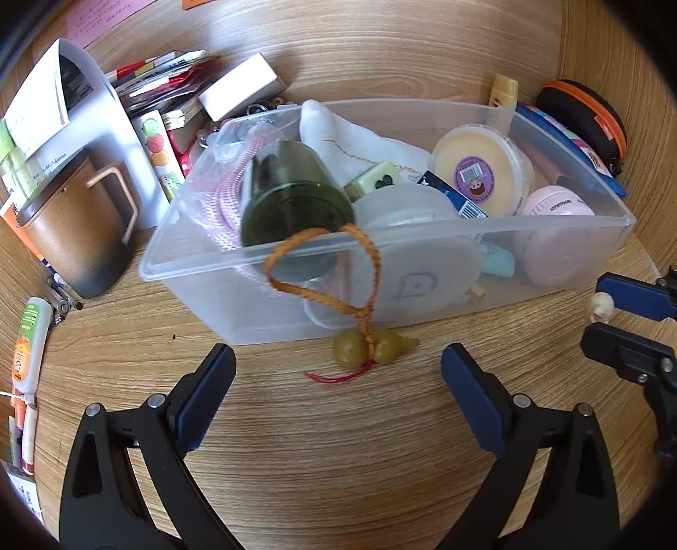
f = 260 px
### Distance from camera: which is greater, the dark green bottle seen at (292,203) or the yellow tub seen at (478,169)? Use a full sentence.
Ranking the dark green bottle seen at (292,203) and the yellow tub seen at (478,169) by depth, the farther comes out as the yellow tub.

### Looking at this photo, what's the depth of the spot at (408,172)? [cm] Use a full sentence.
From the viewpoint of this photo, the spot at (408,172) is 14.3cm away.

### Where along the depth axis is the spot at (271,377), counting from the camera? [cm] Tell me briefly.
The depth of the spot at (271,377) is 12.4cm.

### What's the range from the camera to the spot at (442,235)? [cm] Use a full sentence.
By my estimate, the spot at (442,235) is 7.5cm from the camera.

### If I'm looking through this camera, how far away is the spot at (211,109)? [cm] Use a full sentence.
From where the picture was taken, the spot at (211,109) is about 18.3cm away.

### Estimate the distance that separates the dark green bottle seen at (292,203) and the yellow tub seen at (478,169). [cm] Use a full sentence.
Between the dark green bottle seen at (292,203) and the yellow tub seen at (478,169), the distance is 11.9cm.

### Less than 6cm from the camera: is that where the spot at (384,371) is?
Nope.

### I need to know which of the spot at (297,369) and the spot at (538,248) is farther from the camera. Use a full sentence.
Ranking the spot at (297,369) and the spot at (538,248) by depth, the farther comes out as the spot at (297,369).

